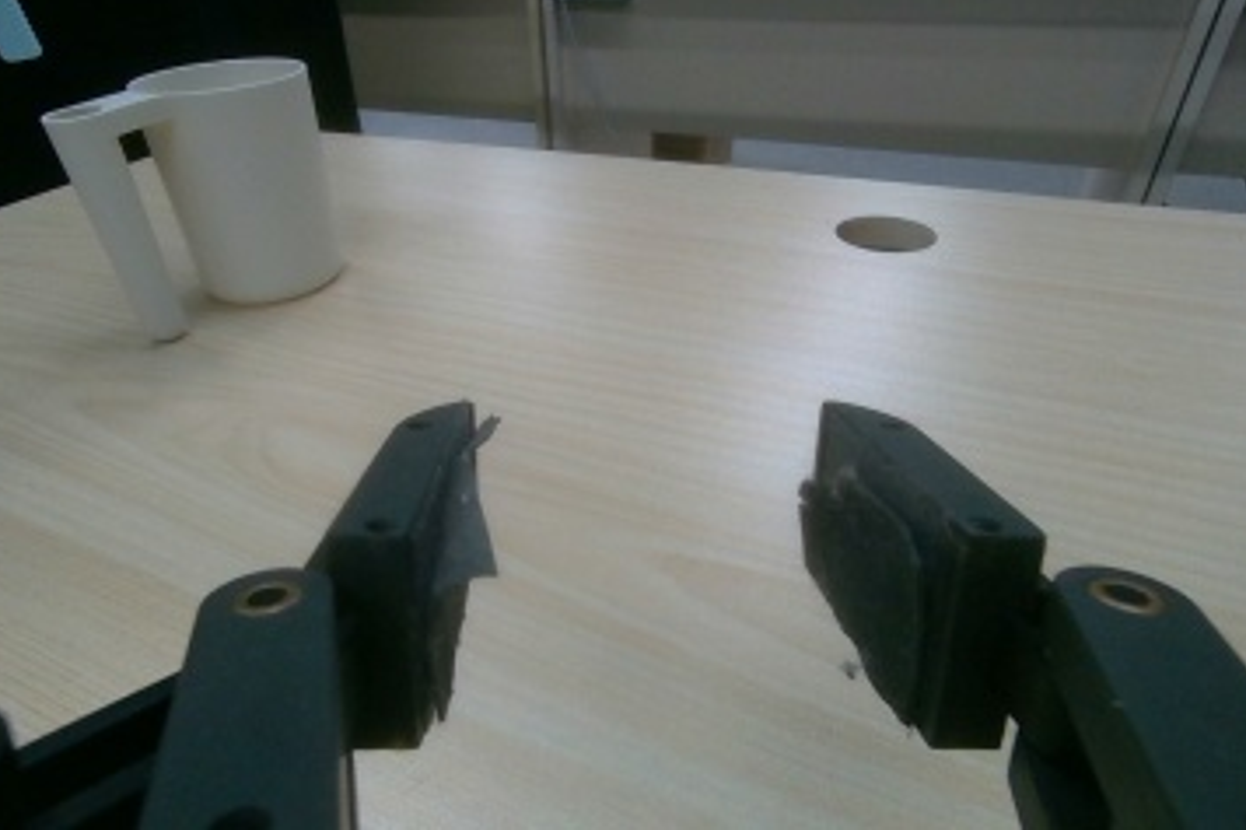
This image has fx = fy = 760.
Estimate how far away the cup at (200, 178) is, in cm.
33.0
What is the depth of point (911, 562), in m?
0.077
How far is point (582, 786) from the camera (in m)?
0.163
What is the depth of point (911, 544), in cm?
7.8
